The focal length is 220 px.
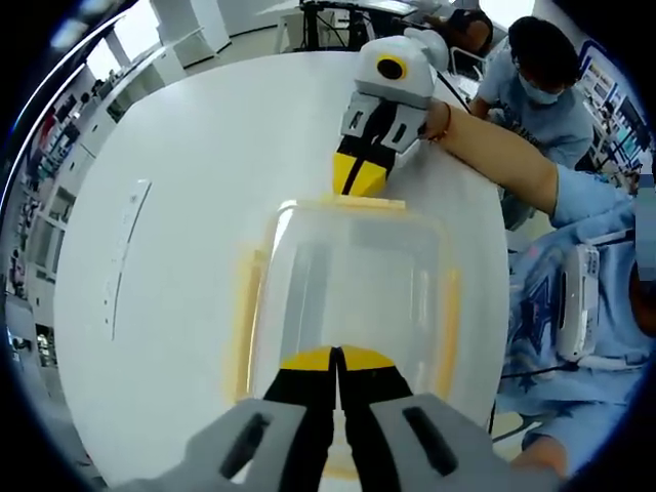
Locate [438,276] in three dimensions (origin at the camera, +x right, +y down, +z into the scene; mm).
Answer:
(110, 33, 208)

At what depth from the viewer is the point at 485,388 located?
0.161m

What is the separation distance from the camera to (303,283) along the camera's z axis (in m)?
0.213

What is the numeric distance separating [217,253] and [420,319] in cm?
23.3

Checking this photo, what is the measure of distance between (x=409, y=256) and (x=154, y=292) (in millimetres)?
328

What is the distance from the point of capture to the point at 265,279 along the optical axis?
0.707 ft

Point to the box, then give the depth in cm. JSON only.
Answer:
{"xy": [349, 297], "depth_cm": 20.6}

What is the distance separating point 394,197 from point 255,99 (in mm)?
319

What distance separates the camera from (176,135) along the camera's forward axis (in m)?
0.314

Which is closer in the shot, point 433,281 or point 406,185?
point 433,281

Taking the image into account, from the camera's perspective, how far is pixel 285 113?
299mm

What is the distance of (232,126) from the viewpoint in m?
0.299

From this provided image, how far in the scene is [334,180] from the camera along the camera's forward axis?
175 millimetres

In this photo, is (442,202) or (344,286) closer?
(344,286)

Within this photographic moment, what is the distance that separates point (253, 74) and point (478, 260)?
57.6 centimetres

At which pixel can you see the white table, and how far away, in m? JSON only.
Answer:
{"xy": [175, 205], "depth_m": 0.255}

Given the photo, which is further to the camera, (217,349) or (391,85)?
(217,349)

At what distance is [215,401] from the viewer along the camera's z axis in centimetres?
17.1

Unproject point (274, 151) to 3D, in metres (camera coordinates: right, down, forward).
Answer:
(-0.082, -0.128, 0.271)
